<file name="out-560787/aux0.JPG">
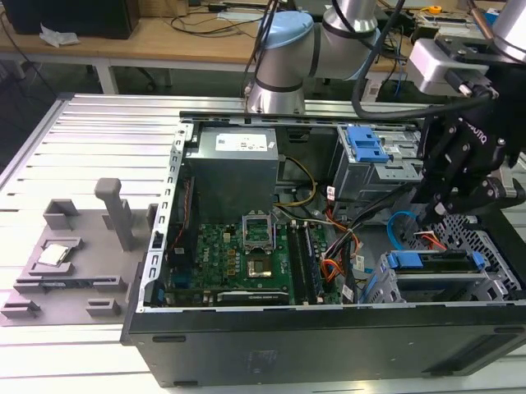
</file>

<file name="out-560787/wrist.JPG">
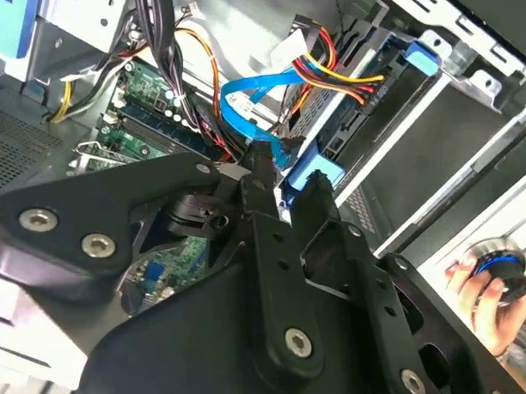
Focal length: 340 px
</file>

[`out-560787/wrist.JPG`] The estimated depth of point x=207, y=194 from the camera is 4.1 inches.
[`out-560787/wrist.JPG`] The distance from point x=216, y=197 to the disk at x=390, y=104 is 5.0 inches.
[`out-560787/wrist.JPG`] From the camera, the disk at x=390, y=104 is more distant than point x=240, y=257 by 3.8 inches.
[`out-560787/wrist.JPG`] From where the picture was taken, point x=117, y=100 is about 12.2 inches away.
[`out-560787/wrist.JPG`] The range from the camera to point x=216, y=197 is 4.2 inches.
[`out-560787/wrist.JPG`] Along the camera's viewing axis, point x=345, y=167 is 8.1 inches out.
